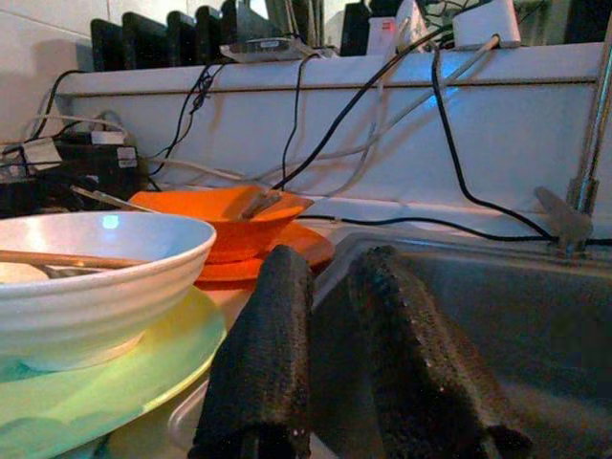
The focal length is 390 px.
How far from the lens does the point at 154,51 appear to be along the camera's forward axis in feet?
2.37

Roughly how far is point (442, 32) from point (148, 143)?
512 millimetres

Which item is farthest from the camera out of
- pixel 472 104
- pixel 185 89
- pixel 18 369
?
pixel 185 89

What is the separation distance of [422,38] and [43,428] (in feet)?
1.70

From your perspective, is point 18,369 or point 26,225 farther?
point 26,225

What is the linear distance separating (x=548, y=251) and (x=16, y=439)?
19.23 inches

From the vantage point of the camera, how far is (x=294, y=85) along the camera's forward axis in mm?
541

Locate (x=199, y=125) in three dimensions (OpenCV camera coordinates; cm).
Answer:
(-17.9, -16.8, 63.5)

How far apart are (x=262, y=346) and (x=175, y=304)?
0.17 meters

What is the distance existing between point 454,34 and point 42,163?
0.61m

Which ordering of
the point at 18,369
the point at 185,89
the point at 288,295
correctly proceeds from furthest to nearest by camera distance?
the point at 185,89
the point at 18,369
the point at 288,295

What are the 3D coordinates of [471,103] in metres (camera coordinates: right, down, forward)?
(0.203, -0.152, 0.471)

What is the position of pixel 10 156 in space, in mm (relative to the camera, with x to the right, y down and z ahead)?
(-485, -115, 621)

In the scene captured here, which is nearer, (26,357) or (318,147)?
(26,357)

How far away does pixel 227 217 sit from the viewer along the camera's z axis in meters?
0.45

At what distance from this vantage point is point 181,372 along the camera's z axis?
0.600 feet

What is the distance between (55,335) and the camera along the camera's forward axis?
162 millimetres

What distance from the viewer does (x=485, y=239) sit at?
48.4cm

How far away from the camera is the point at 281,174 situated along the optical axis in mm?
580

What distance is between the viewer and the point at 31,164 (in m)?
0.58

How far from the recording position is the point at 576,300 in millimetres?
395

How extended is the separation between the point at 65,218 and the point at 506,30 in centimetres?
46.4

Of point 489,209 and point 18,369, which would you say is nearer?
point 18,369
